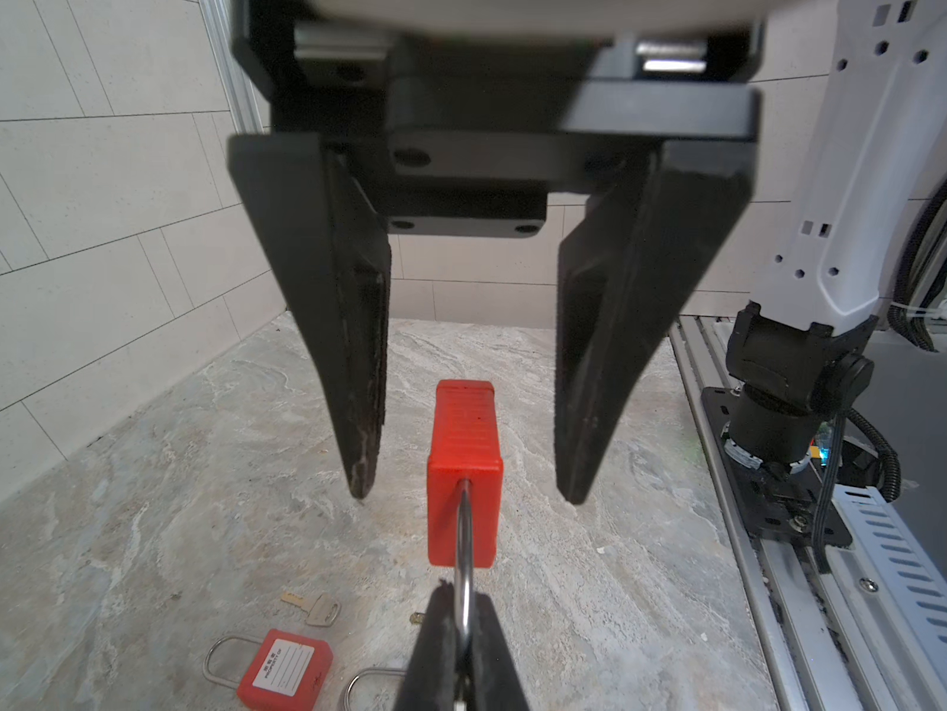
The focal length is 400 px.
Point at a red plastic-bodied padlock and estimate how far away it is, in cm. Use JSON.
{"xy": [465, 431], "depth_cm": 11.9}
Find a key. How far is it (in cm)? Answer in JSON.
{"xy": [323, 611], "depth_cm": 30.9}
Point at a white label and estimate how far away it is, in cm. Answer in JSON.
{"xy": [287, 660], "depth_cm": 26.4}
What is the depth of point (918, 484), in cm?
35.8
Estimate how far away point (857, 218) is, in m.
0.26
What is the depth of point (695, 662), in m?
0.26
